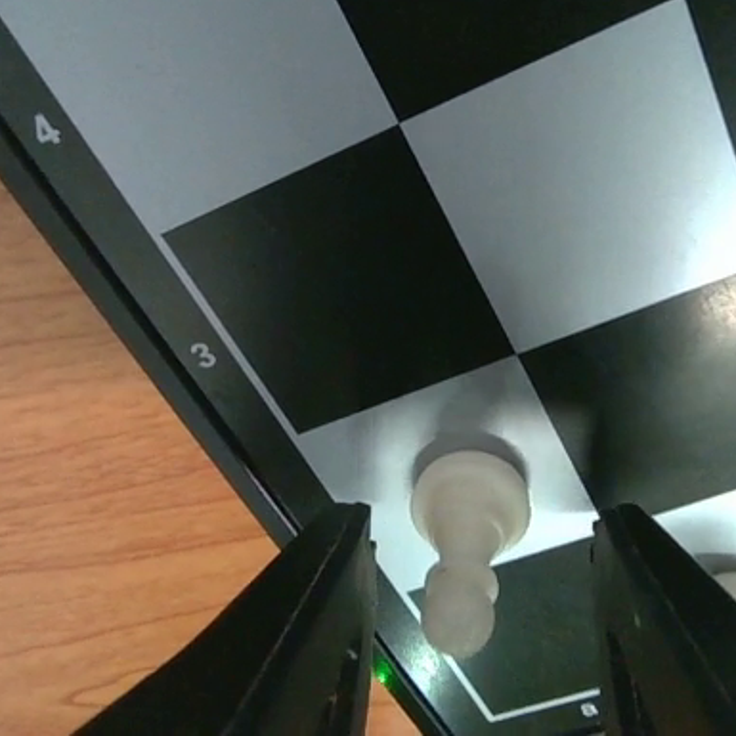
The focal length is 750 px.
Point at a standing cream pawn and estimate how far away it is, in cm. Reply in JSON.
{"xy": [467, 503], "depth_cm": 9.4}
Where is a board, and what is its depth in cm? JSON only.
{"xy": [578, 182], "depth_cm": 8.2}
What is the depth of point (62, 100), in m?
0.080
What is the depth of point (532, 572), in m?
0.108
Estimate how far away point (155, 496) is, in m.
0.125
